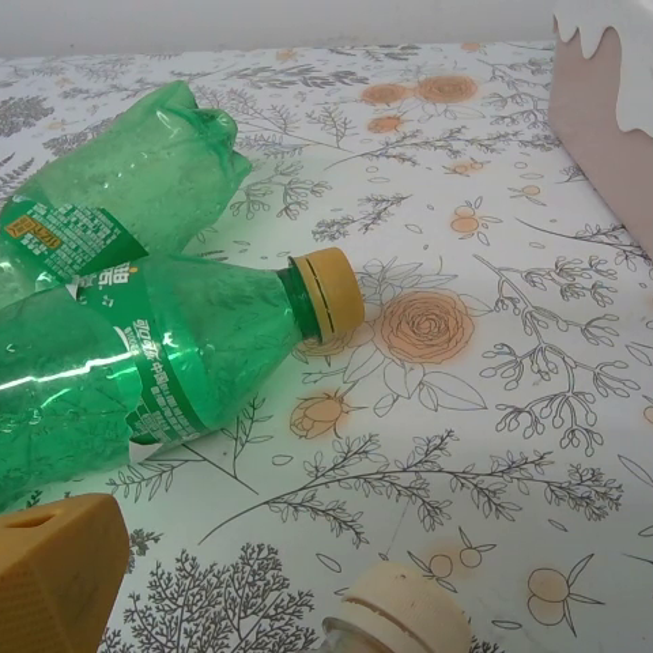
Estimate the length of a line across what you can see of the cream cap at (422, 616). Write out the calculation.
True size ≈ 3.0 cm
Edge pixels: (347, 591), (468, 632)
Apparent size = √((468 − 347)² + (632 − 591)²) = 128 px
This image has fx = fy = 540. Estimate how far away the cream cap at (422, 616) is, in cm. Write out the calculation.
Depth = focal length × true size / apparent size = 540 × 3.0 / 128 = 12.7 cm
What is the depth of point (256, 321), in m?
0.172
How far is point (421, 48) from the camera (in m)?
0.390
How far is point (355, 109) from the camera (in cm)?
33.7
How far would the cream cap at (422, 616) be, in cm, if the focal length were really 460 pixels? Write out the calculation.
Depth = focal length × true size / apparent size = 460 × 3.0 / 128 = 10.8 cm
